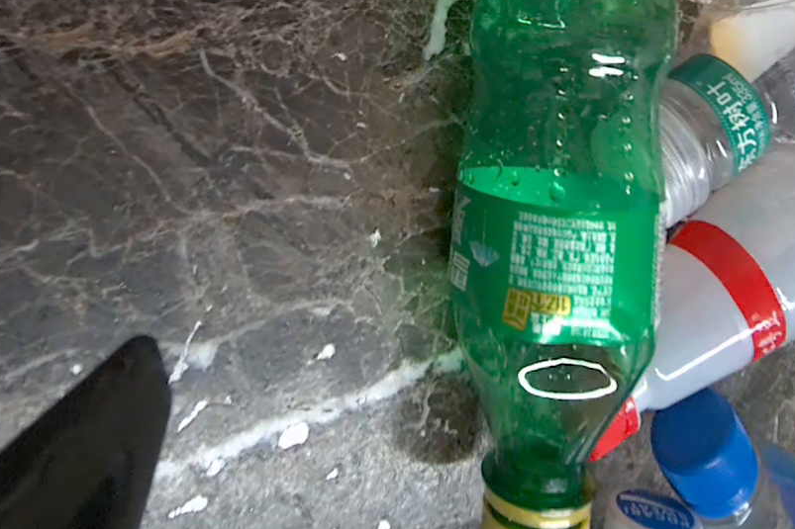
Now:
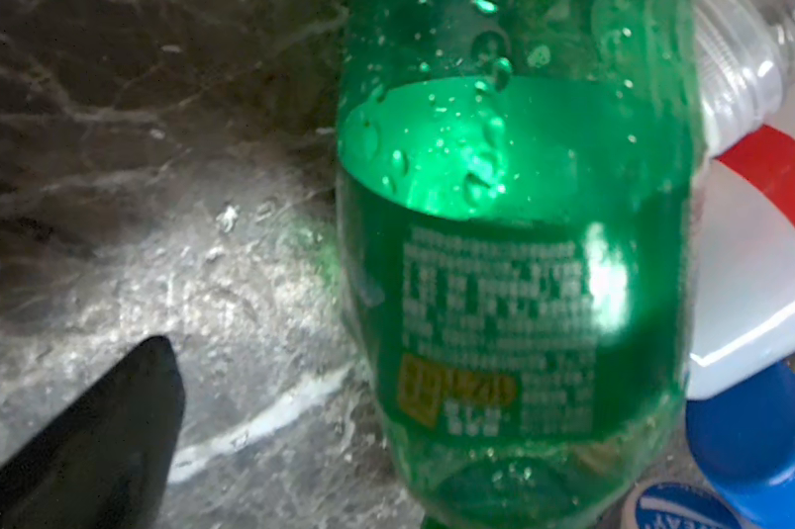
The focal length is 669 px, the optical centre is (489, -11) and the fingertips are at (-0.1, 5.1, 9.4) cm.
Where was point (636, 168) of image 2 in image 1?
[632, 195]
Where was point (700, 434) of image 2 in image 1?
[661, 440]
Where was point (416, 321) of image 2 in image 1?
[518, 267]
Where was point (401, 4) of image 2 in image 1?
[504, 107]
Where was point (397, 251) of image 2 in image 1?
[509, 227]
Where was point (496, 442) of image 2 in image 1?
[557, 340]
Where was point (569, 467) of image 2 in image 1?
[595, 364]
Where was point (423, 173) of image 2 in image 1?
[525, 185]
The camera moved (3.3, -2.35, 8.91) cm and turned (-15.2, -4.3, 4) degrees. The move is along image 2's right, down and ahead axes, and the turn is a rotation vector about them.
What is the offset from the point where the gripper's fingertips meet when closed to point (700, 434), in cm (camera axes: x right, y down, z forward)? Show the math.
Same point in image 1: (661, 440)
Lens distortion: small
With the camera's turn undone = (661, 440) rotated by (15.2, 4.3, -4) degrees = (713, 211)
Shift in y = 211 - 434 = -223 px
Pixels from centre = 211 - (-11) = 222 px
Depth = (focal length * move down - pixels from centre * move ahead) / shift = (669 * (-2.35) - 222 * 8.91) / (-223) = (-1572.15 - 1978.02) / (-223) = -3550.17 / (-223) = 15.9 cm
Right of the camera ~ 5.0 cm
Down from the camera ~ 9.9 cm
Offset = (right, down, depth) - fingertips = (5.0, 9.9, 15.9) - (-0.1, 5.1, 9.4) = (5.1, 4.8, 6.5) cm
Would closing now pinch that exact spot? no
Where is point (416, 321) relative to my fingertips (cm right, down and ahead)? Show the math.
Same point in image 1: (518, 267)
Lens distortion: small
With the camera's turn undone = (518, 267) rotated by (15.2, 4.3, -4) degrees = (577, 73)
Shift in y = 73 - 321 = -248 px
Pixels from centre = 73 - (-11) = 84 px
Depth = (focal length * move down - pixels from centre * move ahead) / shift = (669 * (-2.35) - 84 * 8.91) / (-248) = (-1572.15 - 748.44) / (-248) = -2320.59 / (-248) = 9.4 cm
Right of the camera ~ -1.0 cm
Down from the camera ~ 4.4 cm
Offset = (right, down, depth) - fingertips = (-1.0, 4.4, 9.4) - (-0.1, 5.1, 9.4) = (-0.9, -0.7, 0.0) cm
Would closing now pinch that exact spot? yes
